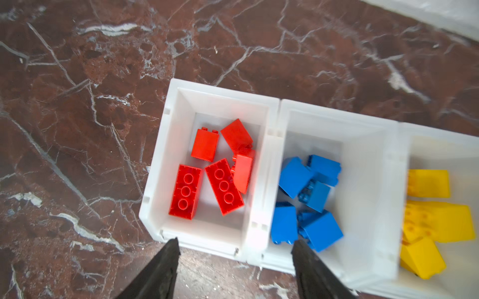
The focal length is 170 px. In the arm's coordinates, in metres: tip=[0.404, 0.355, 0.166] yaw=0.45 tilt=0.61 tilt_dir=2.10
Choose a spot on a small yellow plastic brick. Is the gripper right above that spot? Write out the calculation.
Small yellow plastic brick: at (421, 259)
Spot straight below the gripper: (237, 205)
Error right in the picture ≈ 0.216 m
Error up in the picture ≈ -0.056 m
Picture right, in the arm's axes = (cos(yaw), sin(yaw)) = (cos(0.45), sin(0.45)) = (0.900, 0.435)
Picture up, in the arm's axes = (-sin(yaw), cos(yaw)) = (-0.435, 0.900)
Move = error right × picture right + error up × picture up = 0.216 × (0.900, 0.435) + (-0.056) × (-0.435, 0.900) = (0.219, 0.044) m
Goal = tip + move = (0.404, 0.355) + (0.219, 0.044) = (0.623, 0.399) m
Distance to move = √(0.219² + 0.044²) = 0.223 m
Lined up (within 0.02 m)? 0.223 ≥ 0.02, so no
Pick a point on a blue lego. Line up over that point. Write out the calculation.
Blue lego: at (285, 223)
Spot straight below the gripper: (237, 205)
Error right in the picture ≈ 0.058 m
Error up in the picture ≈ -0.019 m
Picture right, in the arm's axes = (cos(yaw), sin(yaw)) = (cos(0.45), sin(0.45)) = (0.900, 0.435)
Picture up, in the arm's axes = (-sin(yaw), cos(yaw)) = (-0.435, 0.900)
Move = error right × picture right + error up × picture up = 0.058 × (0.900, 0.435) + (-0.019) × (-0.435, 0.900) = (0.060, 0.008) m
Goal = tip + move = (0.404, 0.355) + (0.060, 0.008) = (0.464, 0.363) m
Distance to move = √(0.060² + 0.008²) = 0.061 m
Lined up to begin with (within 0.02 m)? 0.061 ≥ 0.02, so no
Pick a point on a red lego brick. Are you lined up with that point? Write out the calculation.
Red lego brick: at (218, 172)
Spot straight below the gripper: (237, 205)
Error right in the picture ≈ -0.025 m
Error up in the picture ≈ 0.040 m
Picture right, in the arm's axes = (cos(yaw), sin(yaw)) = (cos(0.45), sin(0.45)) = (0.900, 0.435)
Picture up, in the arm's axes = (-sin(yaw), cos(yaw)) = (-0.435, 0.900)
Move = error right × picture right + error up × picture up = -0.025 × (0.900, 0.435) + 0.040 × (-0.435, 0.900) = (-0.040, 0.025) m
Goal = tip + move = (0.404, 0.355) + (-0.040, 0.025) = (0.364, 0.380) m
Distance to move = √((-0.040)² + 0.025²) = 0.047 m
Lined up (within 0.02 m)? 0.047 ≥ 0.02, so no
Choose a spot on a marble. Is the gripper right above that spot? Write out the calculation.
Marble: at (92, 57)
Spot straight below the gripper: (237, 205)
Error right in the picture ≈ -0.236 m
Error up in the picture ≈ 0.217 m
Picture right, in the arm's axes = (cos(yaw), sin(yaw)) = (cos(0.45), sin(0.45)) = (0.900, 0.435)
Picture up, in the arm's axes = (-sin(yaw), cos(yaw)) = (-0.435, 0.900)
Move = error right × picture right + error up × picture up = -0.236 × (0.900, 0.435) + 0.217 × (-0.435, 0.900) = (-0.307, 0.093) m
Goal = tip + move = (0.404, 0.355) + (-0.307, 0.093) = (0.097, 0.448) m
Distance to move = √((-0.307)² + 0.093²) = 0.321 m
Lined up (within 0.02 m)? 0.321 ≥ 0.02, so no
